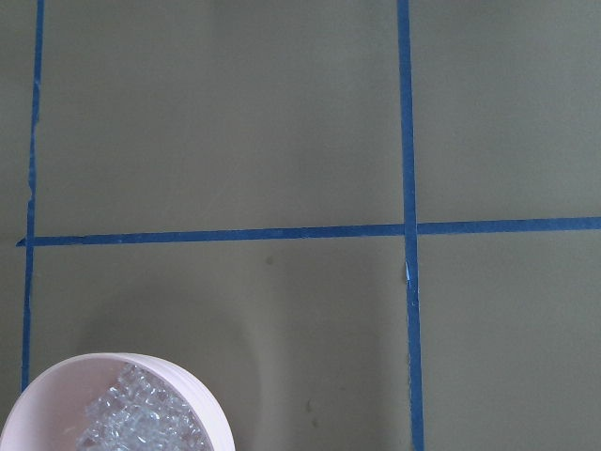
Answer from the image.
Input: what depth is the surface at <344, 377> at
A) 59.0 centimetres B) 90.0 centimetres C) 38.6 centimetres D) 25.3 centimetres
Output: C
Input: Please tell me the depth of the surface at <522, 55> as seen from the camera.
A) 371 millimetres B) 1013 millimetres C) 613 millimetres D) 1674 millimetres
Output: A
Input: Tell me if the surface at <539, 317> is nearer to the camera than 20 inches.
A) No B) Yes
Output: B
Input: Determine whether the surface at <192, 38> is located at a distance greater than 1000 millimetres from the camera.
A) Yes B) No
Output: B
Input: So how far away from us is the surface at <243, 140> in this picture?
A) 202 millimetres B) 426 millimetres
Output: B
